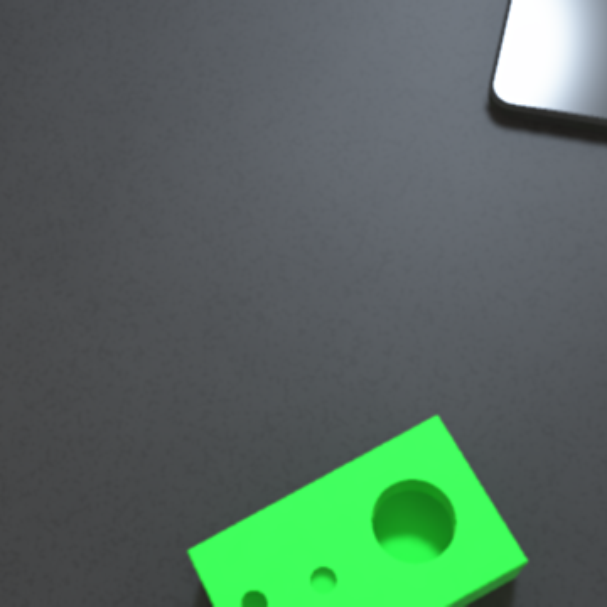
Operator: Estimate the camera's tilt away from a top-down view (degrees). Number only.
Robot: 22
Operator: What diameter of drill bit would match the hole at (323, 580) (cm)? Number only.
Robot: 0.8
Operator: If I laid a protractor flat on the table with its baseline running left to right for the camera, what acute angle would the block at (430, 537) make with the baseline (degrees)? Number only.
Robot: 28
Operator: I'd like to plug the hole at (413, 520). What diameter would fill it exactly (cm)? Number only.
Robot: 2.5
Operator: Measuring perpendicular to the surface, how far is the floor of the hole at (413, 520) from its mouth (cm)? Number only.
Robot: 1.7
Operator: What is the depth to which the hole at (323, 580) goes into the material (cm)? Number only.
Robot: 0.3
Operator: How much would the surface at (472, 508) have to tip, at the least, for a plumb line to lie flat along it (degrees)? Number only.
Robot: 90
